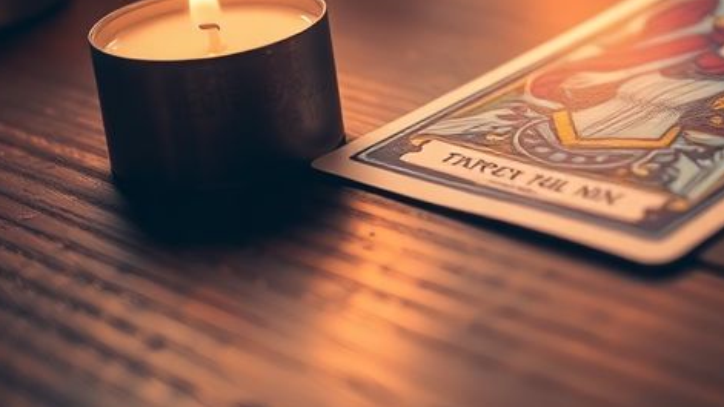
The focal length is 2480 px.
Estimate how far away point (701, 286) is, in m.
0.37
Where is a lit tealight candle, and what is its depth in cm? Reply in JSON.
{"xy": [217, 83], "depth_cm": 39.8}
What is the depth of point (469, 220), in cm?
39.1
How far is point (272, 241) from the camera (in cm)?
39.0
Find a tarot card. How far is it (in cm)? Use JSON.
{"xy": [687, 99], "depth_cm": 42.1}
